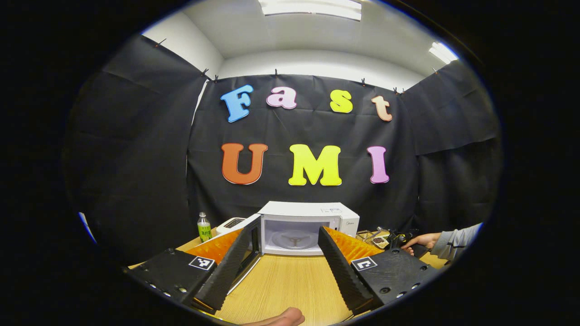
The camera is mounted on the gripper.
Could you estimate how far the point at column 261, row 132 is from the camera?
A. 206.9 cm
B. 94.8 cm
B
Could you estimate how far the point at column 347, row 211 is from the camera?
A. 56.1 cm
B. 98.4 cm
A
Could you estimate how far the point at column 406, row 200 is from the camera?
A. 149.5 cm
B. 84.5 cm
B
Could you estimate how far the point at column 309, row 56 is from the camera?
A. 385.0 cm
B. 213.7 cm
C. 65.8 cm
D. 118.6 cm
D
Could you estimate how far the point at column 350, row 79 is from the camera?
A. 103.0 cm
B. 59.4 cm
A
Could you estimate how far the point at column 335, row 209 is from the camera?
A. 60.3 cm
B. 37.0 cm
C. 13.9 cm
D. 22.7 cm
A
